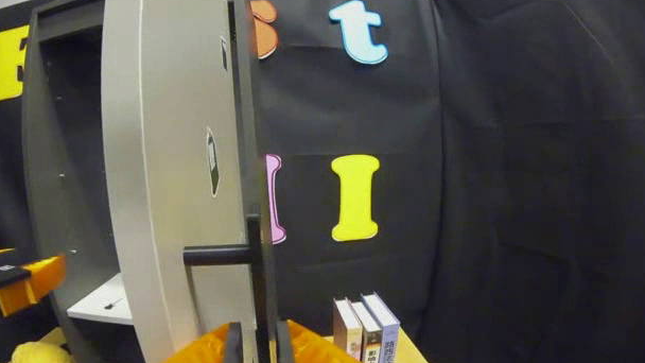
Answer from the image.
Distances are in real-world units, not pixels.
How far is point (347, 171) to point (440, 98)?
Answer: That's roughly 22.9 centimeters.
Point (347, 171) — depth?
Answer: Estimated at 52.8 centimeters.
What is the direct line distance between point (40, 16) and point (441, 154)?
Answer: Approximately 60.3 centimeters.
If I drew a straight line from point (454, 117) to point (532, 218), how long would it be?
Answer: My estimate is 23.6 centimeters.
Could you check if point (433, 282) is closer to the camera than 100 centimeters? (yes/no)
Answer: Yes
